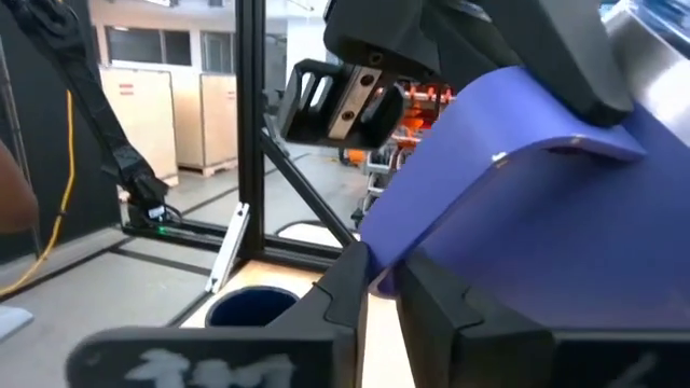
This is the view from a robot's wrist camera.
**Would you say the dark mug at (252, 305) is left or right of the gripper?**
left

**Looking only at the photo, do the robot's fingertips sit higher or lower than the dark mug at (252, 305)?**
higher

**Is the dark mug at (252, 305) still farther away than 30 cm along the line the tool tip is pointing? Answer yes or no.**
no

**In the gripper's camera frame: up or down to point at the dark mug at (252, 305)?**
down

